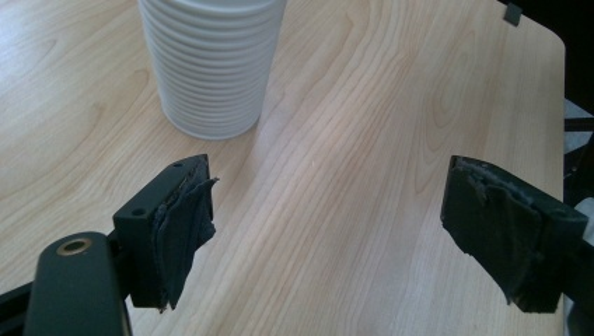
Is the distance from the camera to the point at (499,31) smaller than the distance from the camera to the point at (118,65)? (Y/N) N
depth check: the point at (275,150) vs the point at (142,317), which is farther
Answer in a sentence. I'd go with the point at (275,150).
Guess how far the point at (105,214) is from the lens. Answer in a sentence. That's 17.3 centimeters.
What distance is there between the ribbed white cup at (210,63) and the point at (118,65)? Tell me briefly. About 11.4 centimeters apart.
